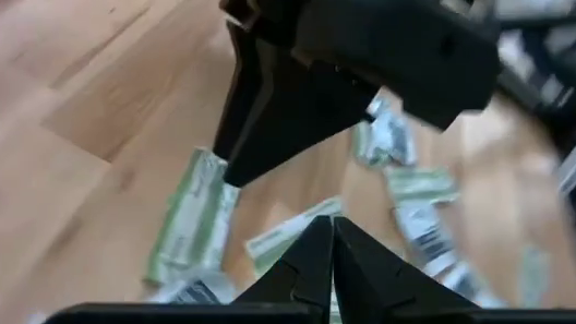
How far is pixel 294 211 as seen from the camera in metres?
0.23

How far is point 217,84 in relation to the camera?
0.25 meters

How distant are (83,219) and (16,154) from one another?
1.67 inches

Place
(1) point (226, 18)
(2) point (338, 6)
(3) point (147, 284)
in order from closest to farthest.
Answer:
(2) point (338, 6)
(3) point (147, 284)
(1) point (226, 18)

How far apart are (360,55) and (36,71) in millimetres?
177

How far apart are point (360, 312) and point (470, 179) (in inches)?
12.83

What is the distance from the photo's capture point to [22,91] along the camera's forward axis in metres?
0.18

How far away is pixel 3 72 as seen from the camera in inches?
7.14

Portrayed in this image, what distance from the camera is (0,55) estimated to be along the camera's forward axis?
0.18 m

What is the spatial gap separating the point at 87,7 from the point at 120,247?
0.504 feet

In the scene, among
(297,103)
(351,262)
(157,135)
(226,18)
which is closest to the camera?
(351,262)

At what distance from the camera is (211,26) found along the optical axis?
0.892 feet

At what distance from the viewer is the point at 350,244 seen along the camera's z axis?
3.29 inches

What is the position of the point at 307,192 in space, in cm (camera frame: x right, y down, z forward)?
(1.3, 2.1, 23.9)

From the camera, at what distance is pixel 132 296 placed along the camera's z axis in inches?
6.29

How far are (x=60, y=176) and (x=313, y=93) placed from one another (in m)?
0.13

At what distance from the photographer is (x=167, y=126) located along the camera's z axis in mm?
212

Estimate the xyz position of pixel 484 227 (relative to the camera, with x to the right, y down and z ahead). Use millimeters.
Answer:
(185, 62, 322)

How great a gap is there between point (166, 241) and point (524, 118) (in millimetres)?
537

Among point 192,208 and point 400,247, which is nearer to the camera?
point 192,208

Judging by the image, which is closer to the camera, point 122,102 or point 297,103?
point 297,103

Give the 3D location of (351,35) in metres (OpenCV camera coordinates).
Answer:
(0.018, -0.035, 0.098)

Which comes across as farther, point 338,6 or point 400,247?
point 400,247
